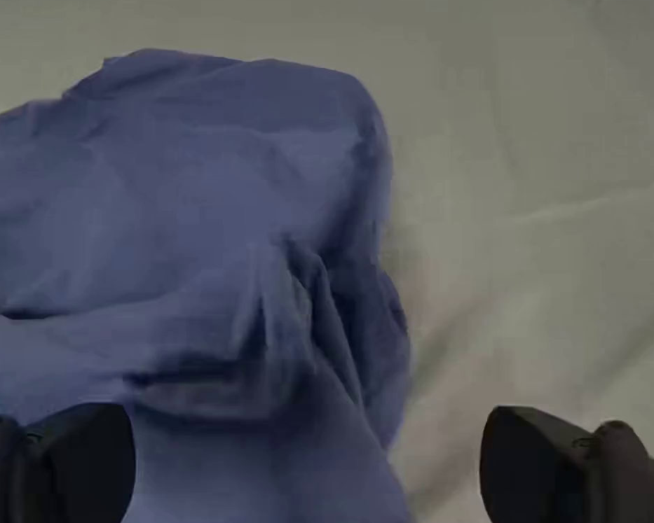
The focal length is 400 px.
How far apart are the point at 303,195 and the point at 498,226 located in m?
0.11

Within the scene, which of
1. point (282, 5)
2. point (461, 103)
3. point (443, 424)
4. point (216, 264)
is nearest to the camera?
point (443, 424)

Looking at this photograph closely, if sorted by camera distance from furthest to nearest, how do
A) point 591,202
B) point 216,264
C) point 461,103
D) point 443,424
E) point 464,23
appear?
1. point 464,23
2. point 461,103
3. point 591,202
4. point 216,264
5. point 443,424

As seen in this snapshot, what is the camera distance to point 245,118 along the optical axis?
22.2 centimetres

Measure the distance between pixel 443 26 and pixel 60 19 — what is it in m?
0.48

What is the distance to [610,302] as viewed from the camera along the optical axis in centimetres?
18.0

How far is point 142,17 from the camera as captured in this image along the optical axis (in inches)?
13.93

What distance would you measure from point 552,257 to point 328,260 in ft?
0.40

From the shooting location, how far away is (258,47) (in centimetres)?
29.9

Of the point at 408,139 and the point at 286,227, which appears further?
the point at 408,139

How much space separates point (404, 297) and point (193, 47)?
0.28 meters

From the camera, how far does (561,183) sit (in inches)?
8.58

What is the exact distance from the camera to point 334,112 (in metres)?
0.22

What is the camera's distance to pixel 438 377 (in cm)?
16.9

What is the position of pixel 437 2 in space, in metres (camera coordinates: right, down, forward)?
(0.118, -0.267, 0.346)

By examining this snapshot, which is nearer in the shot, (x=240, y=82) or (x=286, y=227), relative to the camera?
(x=286, y=227)

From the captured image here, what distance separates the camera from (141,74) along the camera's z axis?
22.7 centimetres

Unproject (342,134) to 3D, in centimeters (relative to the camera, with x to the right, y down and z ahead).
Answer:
(0.9, -7.0, 21.4)

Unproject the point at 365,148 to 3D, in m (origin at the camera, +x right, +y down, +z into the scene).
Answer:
(0.021, -0.061, 0.210)

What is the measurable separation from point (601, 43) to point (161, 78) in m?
0.42

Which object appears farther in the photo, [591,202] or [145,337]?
[591,202]

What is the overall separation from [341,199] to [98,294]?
0.13 m

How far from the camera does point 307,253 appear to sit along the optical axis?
18.6 centimetres
